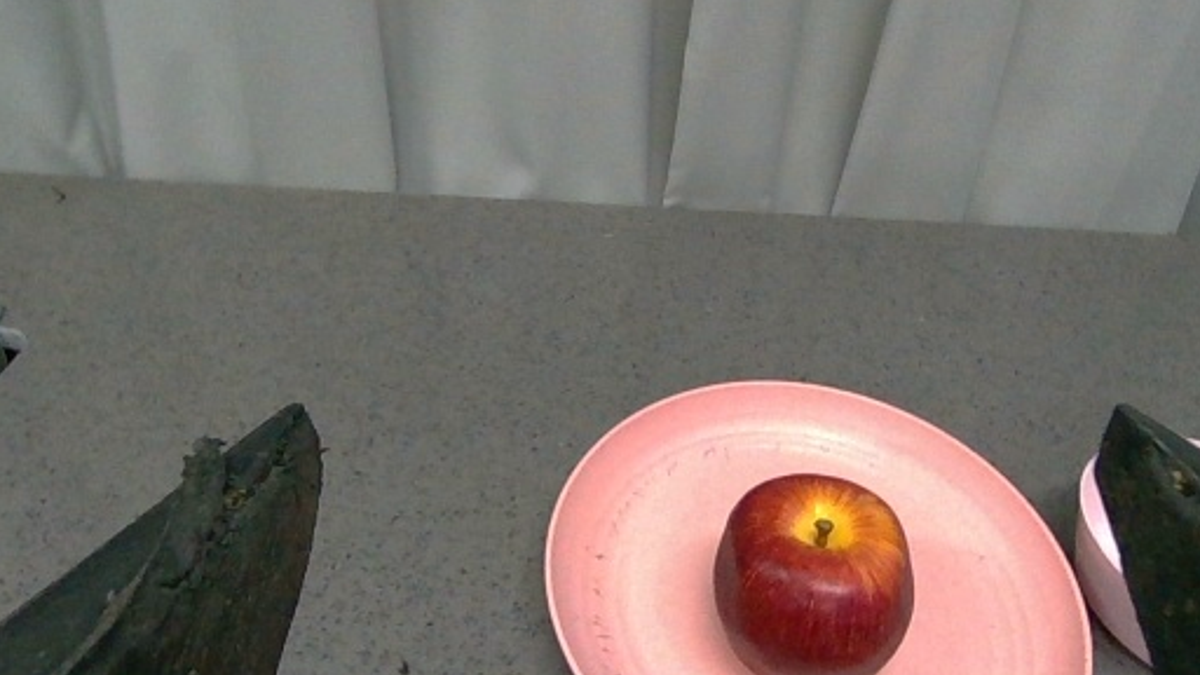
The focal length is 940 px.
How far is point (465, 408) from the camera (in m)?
0.51
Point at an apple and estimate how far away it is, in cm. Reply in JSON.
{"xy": [814, 591], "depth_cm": 33.7}
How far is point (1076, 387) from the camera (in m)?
0.56
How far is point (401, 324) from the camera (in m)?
0.57
